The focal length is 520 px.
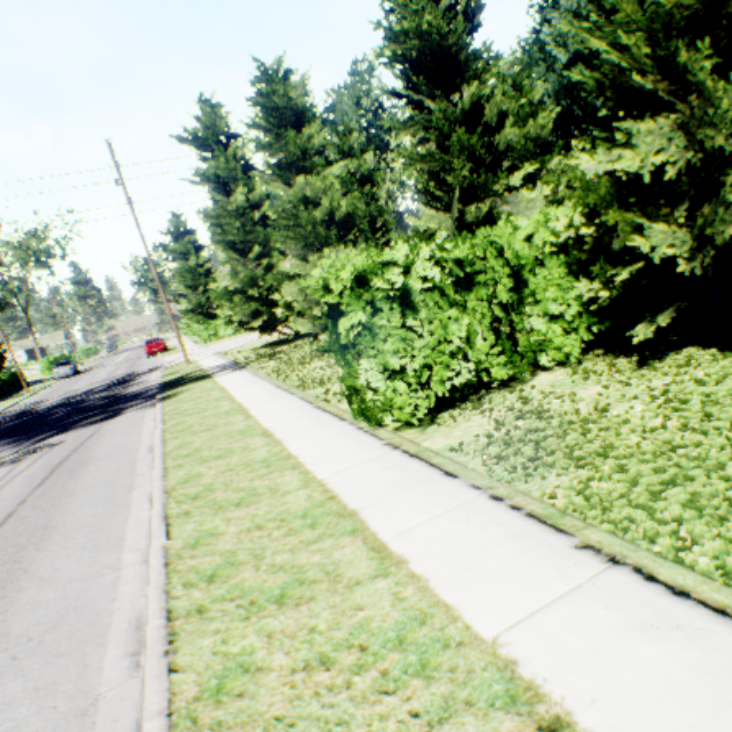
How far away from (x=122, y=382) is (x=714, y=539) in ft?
107

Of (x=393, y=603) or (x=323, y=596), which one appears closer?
(x=393, y=603)

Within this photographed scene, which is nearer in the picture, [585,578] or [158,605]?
[585,578]

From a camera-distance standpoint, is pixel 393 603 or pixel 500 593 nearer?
pixel 500 593

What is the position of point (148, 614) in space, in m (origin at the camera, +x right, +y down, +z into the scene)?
(-2.02, 2.36, 5.10)

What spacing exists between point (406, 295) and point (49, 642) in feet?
19.3

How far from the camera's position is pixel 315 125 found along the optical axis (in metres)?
18.1

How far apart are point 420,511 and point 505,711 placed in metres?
2.60

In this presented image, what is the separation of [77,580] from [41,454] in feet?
34.5

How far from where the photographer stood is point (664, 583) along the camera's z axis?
10.5ft

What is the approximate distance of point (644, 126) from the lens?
6617 millimetres

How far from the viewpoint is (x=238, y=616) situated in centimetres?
438

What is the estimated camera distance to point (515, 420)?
23.7 feet

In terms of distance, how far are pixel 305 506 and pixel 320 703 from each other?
3.10 m

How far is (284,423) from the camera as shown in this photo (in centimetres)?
1065

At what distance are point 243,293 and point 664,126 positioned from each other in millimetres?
23339

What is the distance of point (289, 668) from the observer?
140 inches

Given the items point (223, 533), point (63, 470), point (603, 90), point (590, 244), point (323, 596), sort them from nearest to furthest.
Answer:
point (323, 596) < point (223, 533) < point (603, 90) < point (590, 244) < point (63, 470)

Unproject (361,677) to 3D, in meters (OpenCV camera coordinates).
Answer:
(-0.02, 1.99, 3.27)

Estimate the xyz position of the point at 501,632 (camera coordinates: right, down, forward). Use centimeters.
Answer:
(89, 174, 326)

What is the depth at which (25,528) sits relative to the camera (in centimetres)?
895

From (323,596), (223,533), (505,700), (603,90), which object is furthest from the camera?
(603,90)

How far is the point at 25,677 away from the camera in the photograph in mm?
4685
